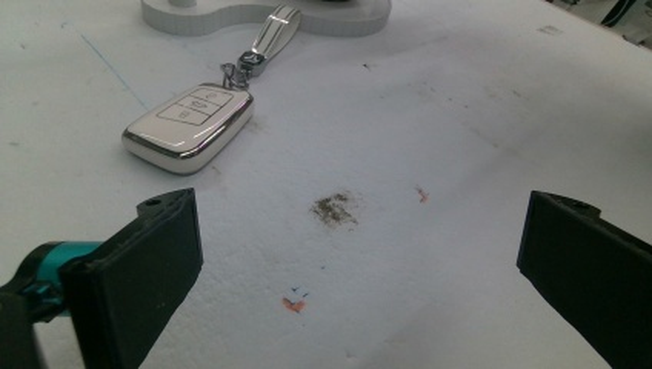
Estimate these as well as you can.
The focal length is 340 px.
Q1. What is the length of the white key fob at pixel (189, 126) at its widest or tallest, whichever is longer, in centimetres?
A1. 6.8 cm or so.

